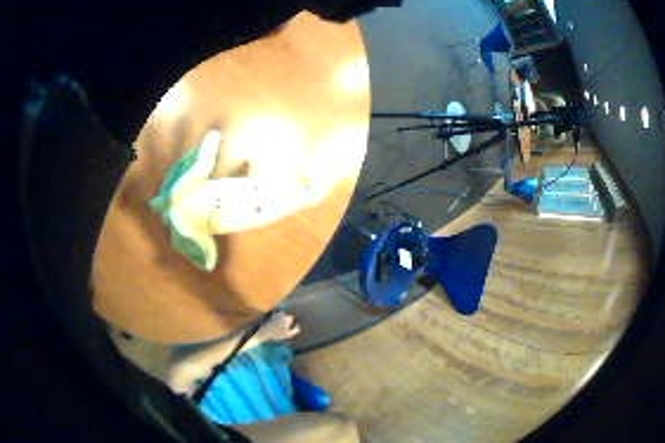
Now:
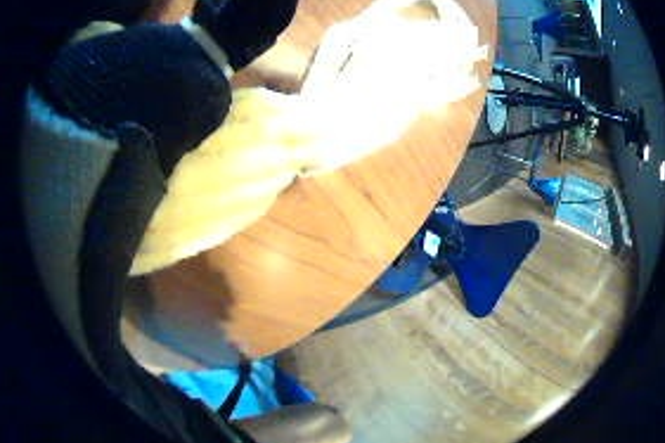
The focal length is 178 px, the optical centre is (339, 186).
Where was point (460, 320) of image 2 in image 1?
[451, 321]
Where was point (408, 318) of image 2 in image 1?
[403, 326]
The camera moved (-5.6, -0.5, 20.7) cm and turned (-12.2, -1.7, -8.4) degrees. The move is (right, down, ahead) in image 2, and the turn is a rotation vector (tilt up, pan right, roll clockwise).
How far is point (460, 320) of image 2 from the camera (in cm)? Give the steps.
Same point in image 1: (451, 321)
Lens distortion: too large to triangulate
Depth by eye: about 58.1 cm
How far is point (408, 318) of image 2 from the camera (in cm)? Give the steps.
Same point in image 1: (403, 326)
Lens distortion: too large to triangulate
Depth by eye: about 64.6 cm
